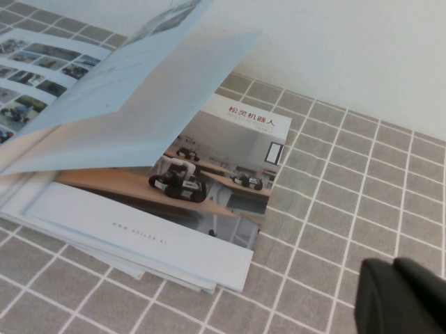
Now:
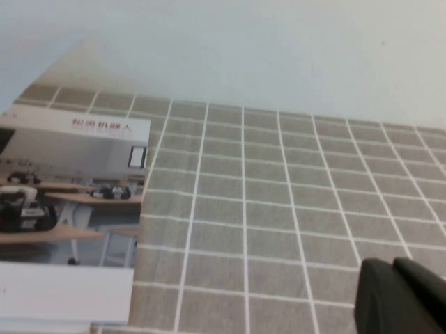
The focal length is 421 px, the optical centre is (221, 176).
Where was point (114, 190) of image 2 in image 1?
[250, 180]
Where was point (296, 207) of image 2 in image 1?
[401, 234]
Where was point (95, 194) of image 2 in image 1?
[236, 180]
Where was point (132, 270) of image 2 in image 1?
[252, 252]
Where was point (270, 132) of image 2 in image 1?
[399, 152]
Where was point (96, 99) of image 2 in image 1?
[250, 88]
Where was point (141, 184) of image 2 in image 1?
[272, 179]
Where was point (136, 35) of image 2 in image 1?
[299, 39]
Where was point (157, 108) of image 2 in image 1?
[300, 107]
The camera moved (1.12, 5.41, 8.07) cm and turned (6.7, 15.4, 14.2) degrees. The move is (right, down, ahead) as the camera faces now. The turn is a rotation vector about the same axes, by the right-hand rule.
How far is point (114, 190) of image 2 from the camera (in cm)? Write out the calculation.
Same point in image 1: (250, 180)
Lens distortion: small
With the camera's turn undone = (250, 180) rotated by (-6.7, -15.4, -14.2) degrees = (143, 237)
Disparity in y = 237 - 190 = 47 px
Pixels from centre = 237 - 176 = 61 px
Depth = (focal length * move down - pixels from centre * move ahead) / disparity = (421 * 5.41 - 61 * 8.07) / 47 = (2277.61 - 492.27) / 47 = 1785.34 / 47 = 38.0 cm
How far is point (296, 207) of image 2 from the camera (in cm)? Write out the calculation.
Same point in image 1: (401, 234)
Lens distortion: small
With the camera's turn undone = (401, 234) rotated by (-6.7, -15.4, -14.2) degrees = (295, 248)
Disparity in y = 248 - 207 = 41 px
Pixels from centre = 248 - 176 = 72 px
Depth = (focal length * move down - pixels from centre * move ahead) / disparity = (421 * 5.41 - 72 * 8.07) / 41 = (2277.61 - 581.04) / 41 = 1696.57 / 41 = 41.4 cm
